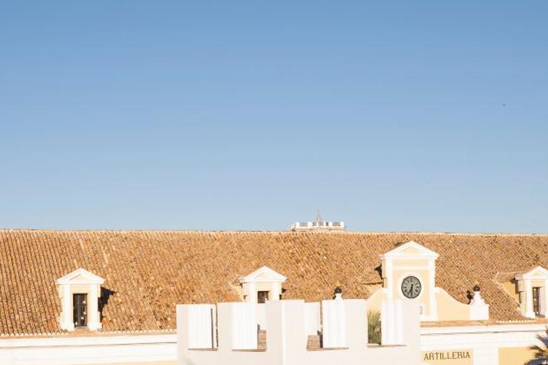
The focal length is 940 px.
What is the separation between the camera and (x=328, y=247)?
3564 cm

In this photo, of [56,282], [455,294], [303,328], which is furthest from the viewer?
[455,294]

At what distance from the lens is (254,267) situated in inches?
1309

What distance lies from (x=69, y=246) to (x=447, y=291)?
13.3 metres

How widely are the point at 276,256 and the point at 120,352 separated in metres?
8.35

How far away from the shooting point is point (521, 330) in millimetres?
33540

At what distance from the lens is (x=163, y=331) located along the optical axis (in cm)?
2855

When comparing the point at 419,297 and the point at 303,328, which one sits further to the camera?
the point at 419,297

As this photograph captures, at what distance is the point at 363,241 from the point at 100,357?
12.7 meters

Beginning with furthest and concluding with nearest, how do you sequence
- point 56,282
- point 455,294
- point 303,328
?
point 455,294 > point 56,282 > point 303,328

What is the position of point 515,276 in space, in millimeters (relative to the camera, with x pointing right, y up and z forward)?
(8945, -3547, 35552)

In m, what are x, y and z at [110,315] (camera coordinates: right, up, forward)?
(-5.10, -4.12, 28.80)

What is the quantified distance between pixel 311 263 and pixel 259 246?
2051 mm

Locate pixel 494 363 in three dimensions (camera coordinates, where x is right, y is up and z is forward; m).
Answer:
(7.62, -6.30, 32.82)

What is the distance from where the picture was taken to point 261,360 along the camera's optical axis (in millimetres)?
14984

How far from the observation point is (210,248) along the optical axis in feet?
111

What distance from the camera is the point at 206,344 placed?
16351 millimetres

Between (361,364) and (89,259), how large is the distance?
17.7 meters

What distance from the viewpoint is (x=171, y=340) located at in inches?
1128

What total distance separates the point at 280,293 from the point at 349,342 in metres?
15.8

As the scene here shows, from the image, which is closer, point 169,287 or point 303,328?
point 303,328

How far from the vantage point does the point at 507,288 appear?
3574 cm
